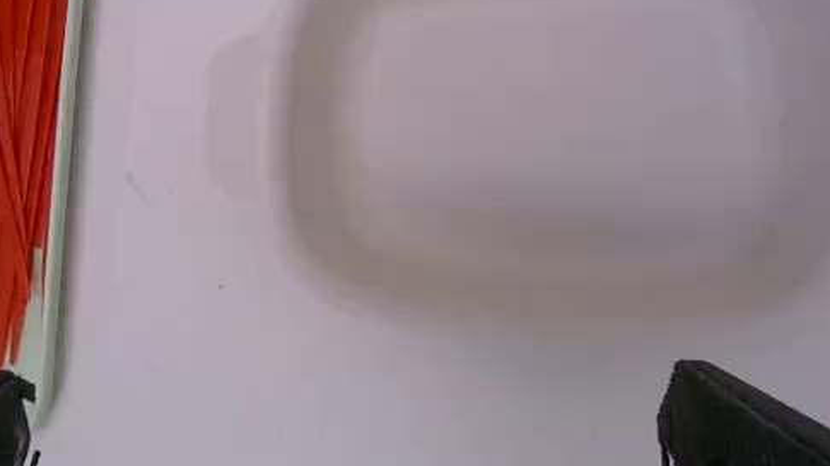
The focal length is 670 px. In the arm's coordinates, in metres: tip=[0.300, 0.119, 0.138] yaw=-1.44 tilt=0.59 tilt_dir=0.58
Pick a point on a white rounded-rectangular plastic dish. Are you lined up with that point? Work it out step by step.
White rounded-rectangular plastic dish: pixel (316, 137)
Spot straight below the gripper: (474, 279)
Error right in the image ≈ -0.059 m
Error up in the image ≈ 0.056 m
Image right, in the arm's axes = (cos(yaw), sin(yaw)) = (cos(-1.44), sin(-1.44)) = (0.130, -0.991)
Image up, in the arm's axes = (-sin(yaw), cos(yaw)) = (0.991, 0.130)
Move = error right * image right + error up * image up = -0.059 * (0.130, -0.991) + 0.056 * (0.991, 0.130) = (0.048, 0.066) m
Target = tip + move = (0.300, 0.119) + (0.048, 0.066) = (0.348, 0.185) m
Length of the move = sqrt(0.048^2 + 0.066^2) = 0.082 m
Lined up (within 0.02 m)? 0.082 >= 0.02, so no
